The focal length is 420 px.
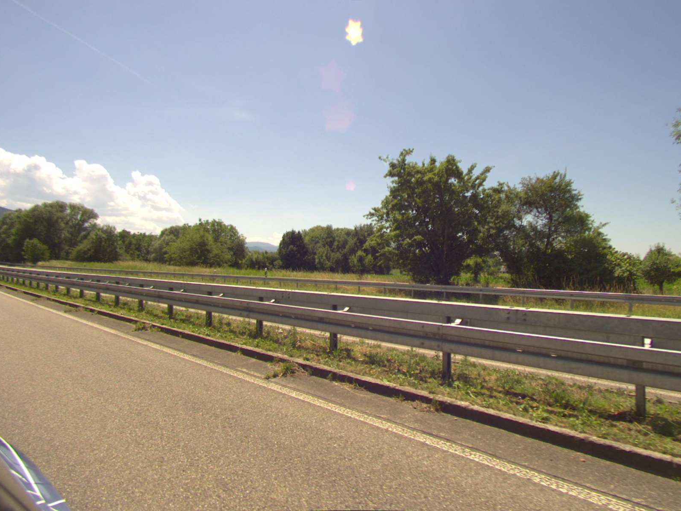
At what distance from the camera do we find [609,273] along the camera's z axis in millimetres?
18658

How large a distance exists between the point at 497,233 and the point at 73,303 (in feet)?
61.0

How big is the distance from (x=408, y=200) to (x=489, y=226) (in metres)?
5.24

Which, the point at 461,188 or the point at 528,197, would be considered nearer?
the point at 528,197

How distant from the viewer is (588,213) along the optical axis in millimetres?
20133

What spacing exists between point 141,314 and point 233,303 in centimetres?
432

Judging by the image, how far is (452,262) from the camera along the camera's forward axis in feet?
80.0

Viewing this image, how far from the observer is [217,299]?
827cm

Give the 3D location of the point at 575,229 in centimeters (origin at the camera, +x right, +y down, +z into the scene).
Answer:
(1108, -118, 1949)

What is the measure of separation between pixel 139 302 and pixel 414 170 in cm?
1561

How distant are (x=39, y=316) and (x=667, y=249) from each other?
136ft

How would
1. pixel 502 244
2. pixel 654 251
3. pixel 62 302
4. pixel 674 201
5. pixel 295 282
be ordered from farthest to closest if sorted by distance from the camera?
pixel 654 251
pixel 295 282
pixel 502 244
pixel 674 201
pixel 62 302

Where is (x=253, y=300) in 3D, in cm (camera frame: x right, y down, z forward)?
(-175, 88, 866)

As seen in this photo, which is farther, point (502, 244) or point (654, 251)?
point (654, 251)

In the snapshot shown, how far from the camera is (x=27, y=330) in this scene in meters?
9.19

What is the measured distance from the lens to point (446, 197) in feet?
75.9

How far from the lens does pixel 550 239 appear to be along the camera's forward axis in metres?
20.4

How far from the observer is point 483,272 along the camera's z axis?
75.9ft

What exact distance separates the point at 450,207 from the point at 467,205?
212cm

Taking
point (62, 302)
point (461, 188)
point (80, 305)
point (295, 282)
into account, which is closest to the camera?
point (80, 305)

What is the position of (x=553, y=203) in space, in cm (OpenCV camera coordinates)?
(1042, -249, 2030)

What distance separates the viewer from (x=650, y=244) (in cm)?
3457

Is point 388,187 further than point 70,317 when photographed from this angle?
Yes
